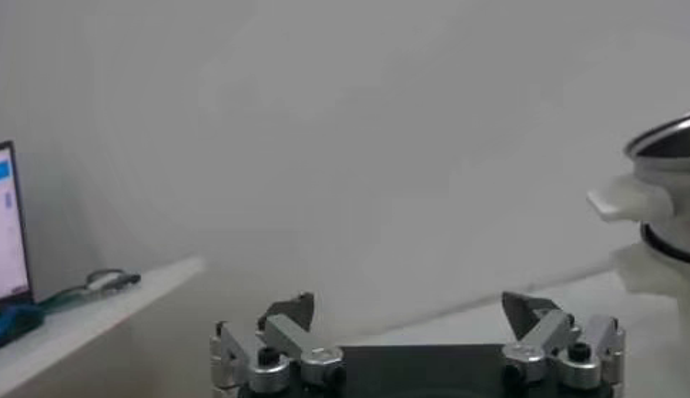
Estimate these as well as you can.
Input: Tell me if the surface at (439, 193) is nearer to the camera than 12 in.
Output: no
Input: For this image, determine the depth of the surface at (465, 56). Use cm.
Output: roughly 67.5 cm
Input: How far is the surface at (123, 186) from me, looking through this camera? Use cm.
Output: roughly 81.9 cm
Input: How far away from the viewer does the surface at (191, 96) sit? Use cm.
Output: roughly 77.0 cm
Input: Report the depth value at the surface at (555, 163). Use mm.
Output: roughly 674 mm
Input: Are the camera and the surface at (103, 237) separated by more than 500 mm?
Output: yes
